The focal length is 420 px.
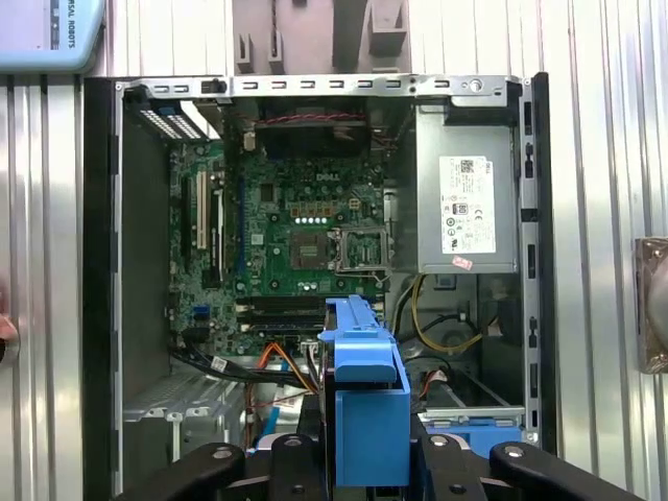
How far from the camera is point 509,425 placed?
1.040 ft

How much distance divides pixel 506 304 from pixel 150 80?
328 millimetres

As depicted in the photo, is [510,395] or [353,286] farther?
[353,286]

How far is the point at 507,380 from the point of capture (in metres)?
0.363

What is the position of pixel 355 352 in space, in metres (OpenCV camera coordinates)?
(0.007, 0.028, 0.121)

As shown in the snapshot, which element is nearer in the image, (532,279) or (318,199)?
(532,279)

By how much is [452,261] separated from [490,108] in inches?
4.86

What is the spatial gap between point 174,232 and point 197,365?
154mm

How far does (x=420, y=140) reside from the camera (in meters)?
0.332

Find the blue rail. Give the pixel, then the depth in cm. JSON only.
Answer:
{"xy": [366, 407], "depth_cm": 11.5}

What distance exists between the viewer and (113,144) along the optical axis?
0.319 m

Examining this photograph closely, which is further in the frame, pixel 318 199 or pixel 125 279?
pixel 318 199

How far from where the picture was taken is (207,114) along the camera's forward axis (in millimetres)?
374

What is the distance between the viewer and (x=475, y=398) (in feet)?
1.218

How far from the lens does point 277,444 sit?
0.368ft

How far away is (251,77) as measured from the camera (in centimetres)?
31.7

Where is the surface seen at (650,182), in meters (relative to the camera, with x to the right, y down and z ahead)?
(0.384, -0.088, 0.492)

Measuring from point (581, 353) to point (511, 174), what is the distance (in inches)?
11.17
